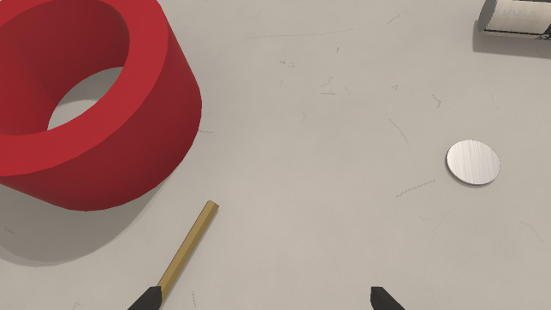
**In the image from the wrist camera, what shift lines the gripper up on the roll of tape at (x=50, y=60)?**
Pointing the fingers straight at the roll of tape calls for a shift of 12.0 centimetres to the left and 9.5 centimetres up.

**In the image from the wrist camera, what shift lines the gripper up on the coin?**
Pointing the fingers straight at the coin calls for a shift of 9.6 centimetres to the right and 4.3 centimetres up.

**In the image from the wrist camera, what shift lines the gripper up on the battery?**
Pointing the fingers straight at the battery calls for a shift of 12.8 centimetres to the right and 11.4 centimetres up.

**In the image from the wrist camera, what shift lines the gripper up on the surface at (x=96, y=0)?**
Pointing the fingers straight at the surface at (x=96, y=0) calls for a shift of 8.1 centimetres to the left and 11.9 centimetres up.

